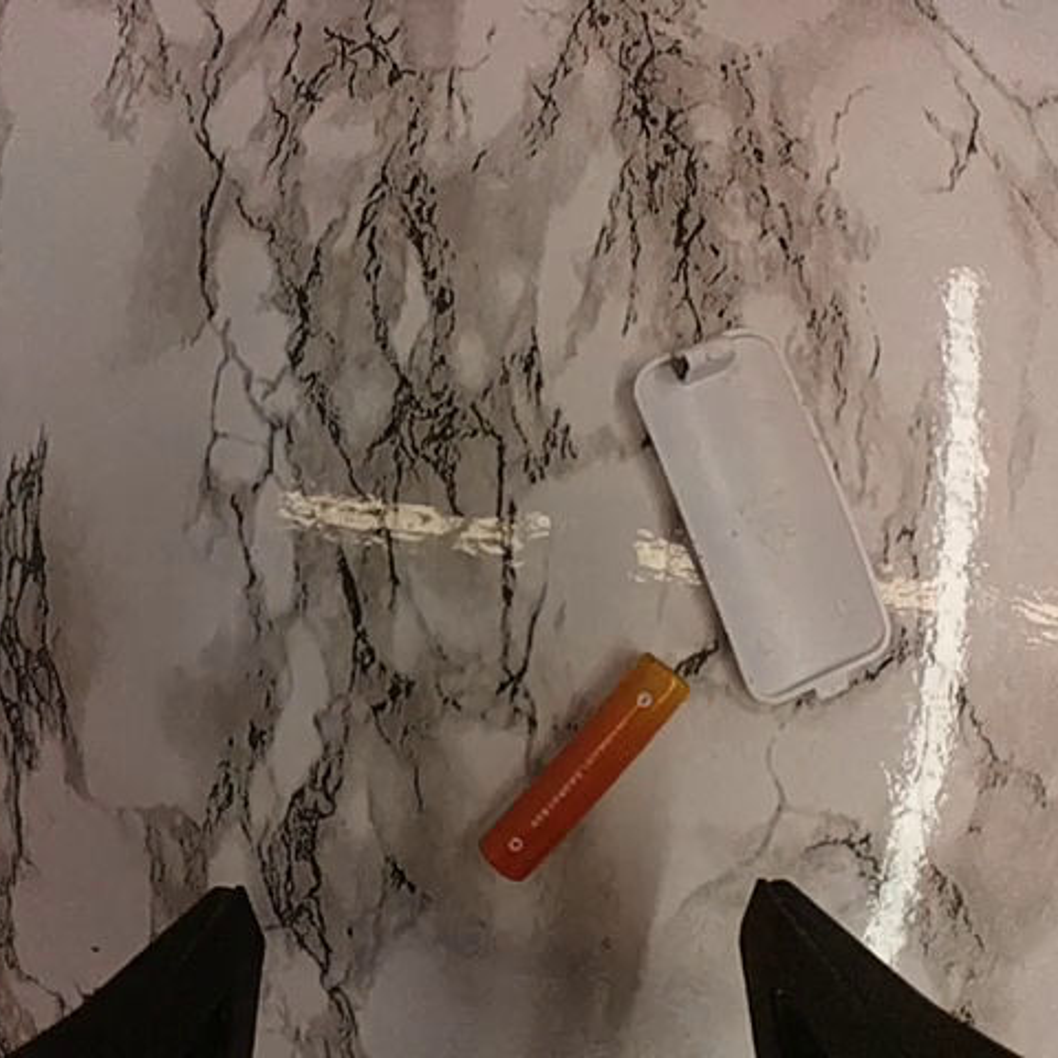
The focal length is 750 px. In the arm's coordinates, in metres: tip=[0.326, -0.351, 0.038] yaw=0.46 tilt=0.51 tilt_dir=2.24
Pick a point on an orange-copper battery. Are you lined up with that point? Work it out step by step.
Orange-copper battery: pixel (651, 693)
Where the gripper would land: (517, 874)
Offset right in the image ~ 0.022 m
Offset up in the image ~ 0.030 m
Image right, in the arm's axes = (cos(yaw), sin(yaw)) = (cos(0.46), sin(0.46)) = (0.896, 0.444)
Image up, in the arm's axes = (-sin(yaw), cos(yaw)) = (-0.444, 0.896)
Move = offset right * image right + offset up * image up = 0.022 * (0.896, 0.444) + 0.030 * (-0.444, 0.896) = (0.006, 0.037) m
Goal = tip + move = (0.326, -0.351) + (0.006, 0.037) = (0.332, -0.314) m
Distance to move = sqrt(0.006**2 + 0.037**2) = 0.037 m
Lined up (within 0.02 m)? 0.037 >= 0.02, so no
